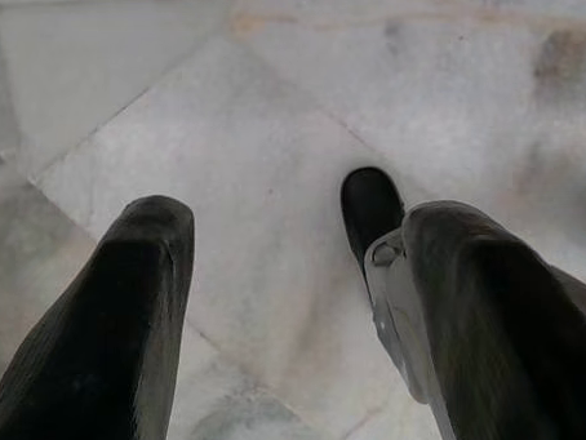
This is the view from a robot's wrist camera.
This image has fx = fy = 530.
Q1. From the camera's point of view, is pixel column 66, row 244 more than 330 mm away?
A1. Yep

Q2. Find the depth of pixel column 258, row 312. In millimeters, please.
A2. 682

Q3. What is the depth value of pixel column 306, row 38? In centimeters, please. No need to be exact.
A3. 64

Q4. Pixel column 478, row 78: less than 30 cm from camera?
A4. Nope

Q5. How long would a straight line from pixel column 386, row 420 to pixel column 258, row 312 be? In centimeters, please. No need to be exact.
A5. 21

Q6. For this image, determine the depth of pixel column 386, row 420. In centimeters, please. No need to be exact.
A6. 68

